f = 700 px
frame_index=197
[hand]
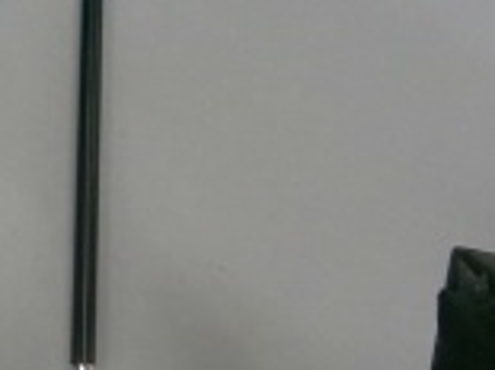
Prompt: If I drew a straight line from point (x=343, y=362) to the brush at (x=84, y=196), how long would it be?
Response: 7.3cm

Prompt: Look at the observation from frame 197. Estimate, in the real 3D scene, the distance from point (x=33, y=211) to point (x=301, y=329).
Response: 7.1cm

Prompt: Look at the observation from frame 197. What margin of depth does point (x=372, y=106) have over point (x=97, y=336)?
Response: 2.9cm

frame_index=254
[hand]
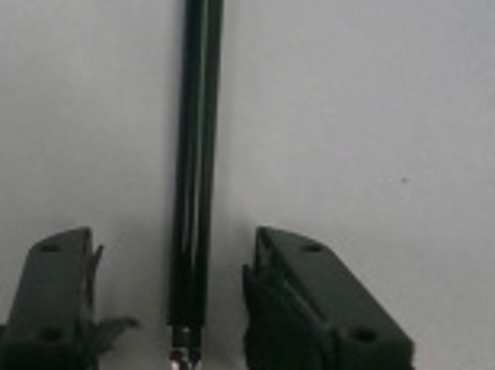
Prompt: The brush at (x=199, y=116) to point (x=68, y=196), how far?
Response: 2.4cm

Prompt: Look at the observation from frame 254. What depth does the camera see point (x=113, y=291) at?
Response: 10.8cm

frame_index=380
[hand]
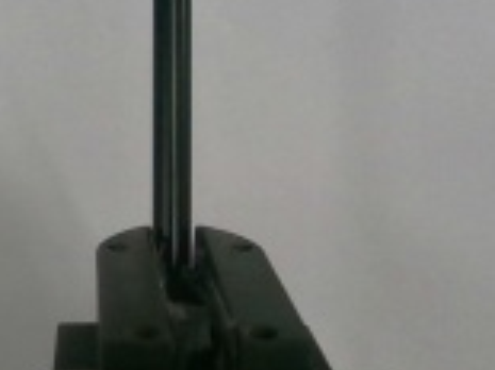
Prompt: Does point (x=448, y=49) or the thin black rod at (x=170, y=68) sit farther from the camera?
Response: point (x=448, y=49)

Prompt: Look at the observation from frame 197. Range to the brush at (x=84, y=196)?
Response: 16.7cm

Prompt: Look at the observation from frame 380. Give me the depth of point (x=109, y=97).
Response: 17.6cm

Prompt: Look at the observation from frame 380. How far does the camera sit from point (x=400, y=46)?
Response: 18.7cm

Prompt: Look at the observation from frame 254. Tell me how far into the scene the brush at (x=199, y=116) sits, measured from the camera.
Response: 10.8cm

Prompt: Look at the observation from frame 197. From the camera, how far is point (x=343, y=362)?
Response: 16.6cm

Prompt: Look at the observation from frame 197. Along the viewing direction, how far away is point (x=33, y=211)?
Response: 16.7cm

